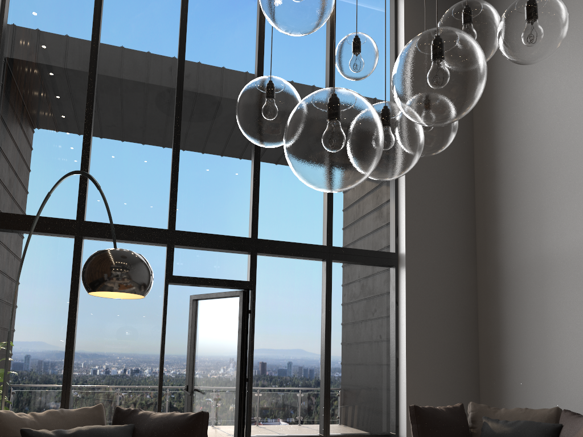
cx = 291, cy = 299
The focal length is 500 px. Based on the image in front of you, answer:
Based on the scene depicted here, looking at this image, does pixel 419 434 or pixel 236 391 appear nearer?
pixel 419 434

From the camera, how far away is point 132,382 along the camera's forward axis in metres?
4.84

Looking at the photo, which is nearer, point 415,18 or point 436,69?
point 436,69

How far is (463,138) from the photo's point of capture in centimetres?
607

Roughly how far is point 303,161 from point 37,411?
4.37 metres

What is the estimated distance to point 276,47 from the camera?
574 centimetres

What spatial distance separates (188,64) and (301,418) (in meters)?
4.01

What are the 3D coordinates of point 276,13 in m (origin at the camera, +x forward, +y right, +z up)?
(1.48, -0.04, 0.85)

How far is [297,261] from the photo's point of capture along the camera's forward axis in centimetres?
551

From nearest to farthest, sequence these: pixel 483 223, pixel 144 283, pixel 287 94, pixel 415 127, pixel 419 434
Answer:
pixel 415 127 < pixel 287 94 < pixel 144 283 < pixel 419 434 < pixel 483 223

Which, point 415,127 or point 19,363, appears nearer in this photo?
point 415,127

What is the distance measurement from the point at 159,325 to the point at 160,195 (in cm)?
134

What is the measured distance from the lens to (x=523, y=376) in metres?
5.10

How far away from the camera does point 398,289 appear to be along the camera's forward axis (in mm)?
5720

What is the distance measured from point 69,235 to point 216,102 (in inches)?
84.0

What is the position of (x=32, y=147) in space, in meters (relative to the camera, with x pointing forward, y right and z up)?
(4.82, -2.50, 1.48)

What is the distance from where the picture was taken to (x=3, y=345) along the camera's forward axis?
14.9 ft

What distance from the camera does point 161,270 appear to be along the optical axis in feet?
16.6

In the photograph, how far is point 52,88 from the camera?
16.2 feet

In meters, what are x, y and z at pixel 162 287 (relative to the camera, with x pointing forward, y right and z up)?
(5.03, -1.30, 0.12)

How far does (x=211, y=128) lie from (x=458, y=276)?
3.25 metres

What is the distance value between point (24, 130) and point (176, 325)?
1741cm

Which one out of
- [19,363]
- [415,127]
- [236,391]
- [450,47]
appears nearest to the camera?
[450,47]
